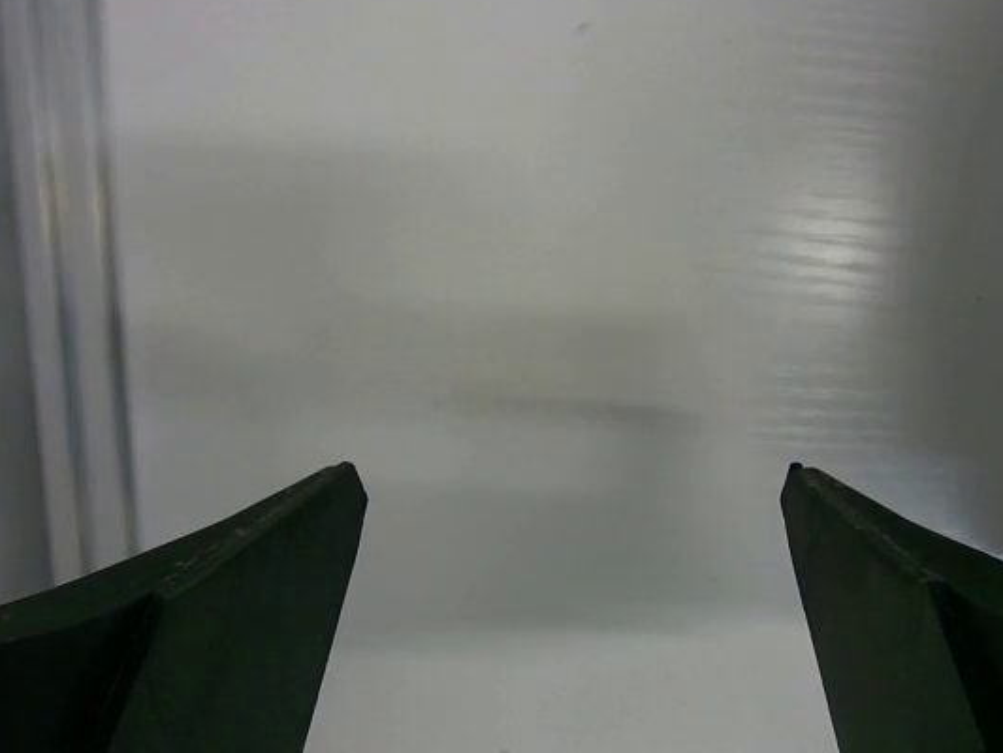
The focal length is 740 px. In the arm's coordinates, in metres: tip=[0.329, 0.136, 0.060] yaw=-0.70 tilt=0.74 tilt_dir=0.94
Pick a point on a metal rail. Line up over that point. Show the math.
Metal rail: pixel (61, 262)
Spot straight below the gripper: (590, 437)
Offset right in the picture ≈ -0.144 m
Offset up in the picture ≈ 0.048 m
Picture right, in the arm's axes = (cos(yaw), sin(yaw)) = (cos(-0.70), sin(-0.70)) = (0.765, -0.644)
Picture up, in the arm's axes = (-sin(yaw), cos(yaw)) = (0.644, 0.765)
Move = offset right × picture right + offset up × picture up = -0.144 × (0.765, -0.644) + 0.048 × (0.644, 0.765) = (-0.079, 0.129) m
Goal = tip + move = (0.329, 0.136) + (-0.079, 0.129) = (0.250, 0.265) m
Distance to move = √((-0.079)² + 0.129²) = 0.151 m
Already lined up (within 0.02 m)? 0.151 ≥ 0.02, so no
